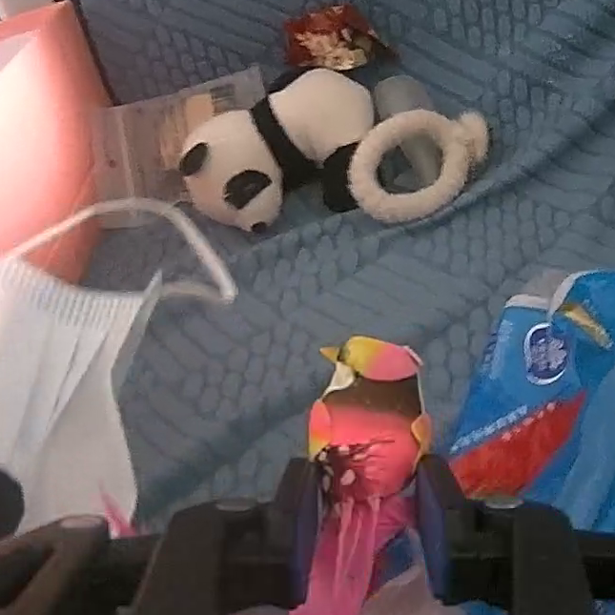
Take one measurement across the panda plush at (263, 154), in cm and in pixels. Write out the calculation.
Physical size: about 10.1 cm
Edges: (182, 174), (369, 129)
Apparent size = sqrt((369 - 182)^2 + (174 - 129)^2) = 192 px
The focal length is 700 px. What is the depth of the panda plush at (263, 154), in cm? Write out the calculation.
Depth = focal length * physical size / apparent size = 700 * 10.1 / 192 = 36.8 cm
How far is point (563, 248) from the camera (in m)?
0.323
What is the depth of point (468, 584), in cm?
9.1
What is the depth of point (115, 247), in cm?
39.3
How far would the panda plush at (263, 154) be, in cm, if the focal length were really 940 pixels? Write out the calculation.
Depth = focal length * physical size / apparent size = 940 * 10.1 / 192 = 49.4 cm
